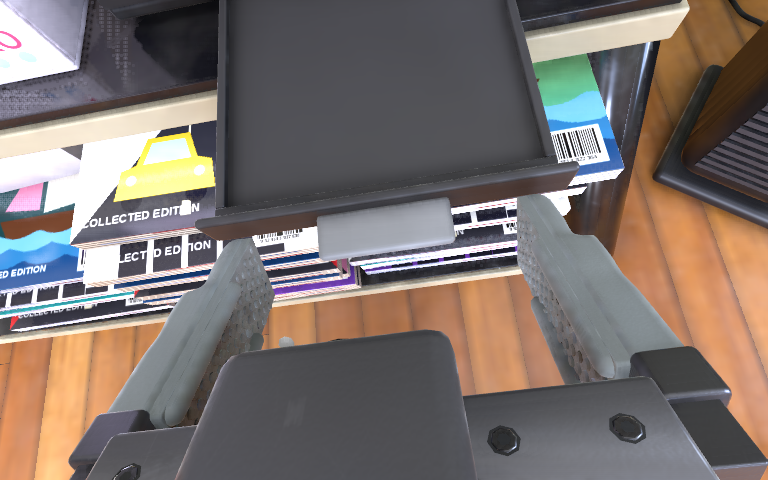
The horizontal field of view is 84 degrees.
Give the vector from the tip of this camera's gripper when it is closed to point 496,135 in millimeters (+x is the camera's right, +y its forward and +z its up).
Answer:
(42, 6, 44)

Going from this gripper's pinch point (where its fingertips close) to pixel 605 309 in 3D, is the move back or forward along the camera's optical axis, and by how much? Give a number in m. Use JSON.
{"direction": "back", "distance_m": 0.064}

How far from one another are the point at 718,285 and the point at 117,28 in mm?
601

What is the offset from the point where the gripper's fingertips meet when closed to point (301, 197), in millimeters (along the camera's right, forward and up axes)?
(-33, 5, 20)

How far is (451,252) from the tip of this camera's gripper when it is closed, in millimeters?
189

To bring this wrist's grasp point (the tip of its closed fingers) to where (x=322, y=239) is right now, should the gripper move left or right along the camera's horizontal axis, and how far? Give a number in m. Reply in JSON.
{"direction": "left", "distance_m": 0.024}

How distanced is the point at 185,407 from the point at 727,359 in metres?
0.552

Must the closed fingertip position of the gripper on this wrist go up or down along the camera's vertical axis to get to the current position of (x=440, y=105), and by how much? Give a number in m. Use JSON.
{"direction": "up", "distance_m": 0.058}

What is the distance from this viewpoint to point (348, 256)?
0.153 meters

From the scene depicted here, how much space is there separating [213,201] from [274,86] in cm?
12.4

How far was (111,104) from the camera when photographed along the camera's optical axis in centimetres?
22.7

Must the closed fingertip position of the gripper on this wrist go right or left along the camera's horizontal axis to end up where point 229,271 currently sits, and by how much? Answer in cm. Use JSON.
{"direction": "left", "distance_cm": 5.1}

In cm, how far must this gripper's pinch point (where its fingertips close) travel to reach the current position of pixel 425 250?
17.7

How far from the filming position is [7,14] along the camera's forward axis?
0.644ft

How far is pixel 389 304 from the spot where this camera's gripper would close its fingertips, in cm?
36.8

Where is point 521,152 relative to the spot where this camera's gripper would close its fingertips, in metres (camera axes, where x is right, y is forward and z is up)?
(0.051, 0.002, 0.037)

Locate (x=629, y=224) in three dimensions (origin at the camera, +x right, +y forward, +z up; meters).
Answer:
(0.295, 0.508, 0.019)

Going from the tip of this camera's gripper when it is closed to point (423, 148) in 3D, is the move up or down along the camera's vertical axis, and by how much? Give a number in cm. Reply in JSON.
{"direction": "up", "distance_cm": 4.0}

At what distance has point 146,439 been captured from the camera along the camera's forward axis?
0.246 ft

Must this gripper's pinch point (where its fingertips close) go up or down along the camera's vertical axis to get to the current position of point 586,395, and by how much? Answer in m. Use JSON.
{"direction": "down", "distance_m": 0.021}
